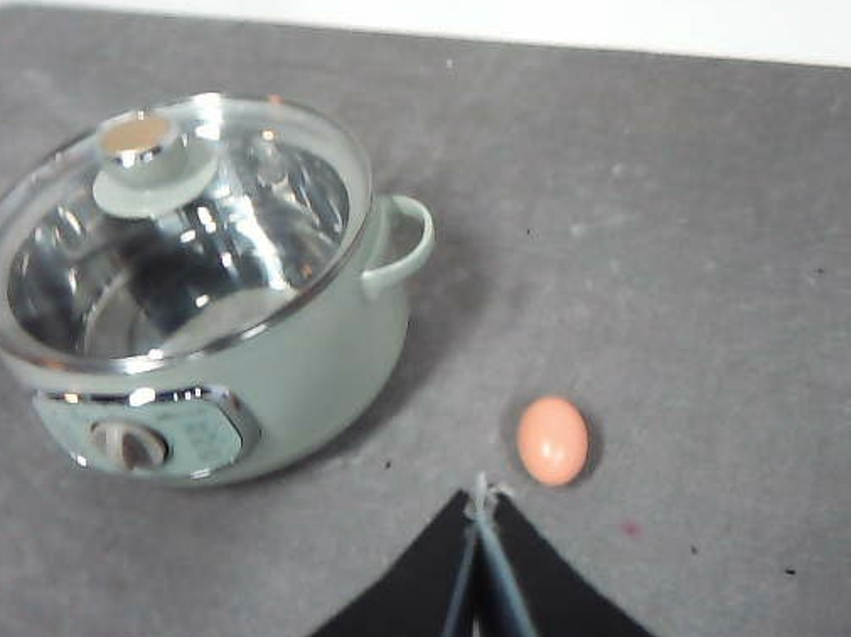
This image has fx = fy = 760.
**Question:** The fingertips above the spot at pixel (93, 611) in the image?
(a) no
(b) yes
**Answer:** (b)

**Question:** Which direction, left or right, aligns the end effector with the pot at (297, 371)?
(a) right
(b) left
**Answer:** (b)

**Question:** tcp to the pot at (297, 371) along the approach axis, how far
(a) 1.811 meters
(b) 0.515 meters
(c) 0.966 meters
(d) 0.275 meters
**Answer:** (d)

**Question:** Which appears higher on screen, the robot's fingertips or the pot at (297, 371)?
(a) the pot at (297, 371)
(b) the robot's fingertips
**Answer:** (a)

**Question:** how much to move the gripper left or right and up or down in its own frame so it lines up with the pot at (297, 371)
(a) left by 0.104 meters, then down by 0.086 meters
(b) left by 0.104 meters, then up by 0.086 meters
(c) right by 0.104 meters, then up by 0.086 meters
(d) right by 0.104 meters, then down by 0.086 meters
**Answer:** (a)

